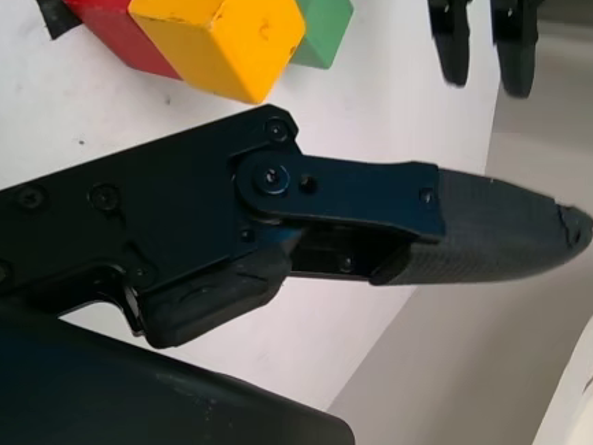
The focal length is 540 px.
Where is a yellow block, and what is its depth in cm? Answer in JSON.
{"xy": [223, 18], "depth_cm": 20.2}
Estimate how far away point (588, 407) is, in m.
0.933
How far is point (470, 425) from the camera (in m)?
0.945
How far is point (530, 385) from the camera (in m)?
0.980
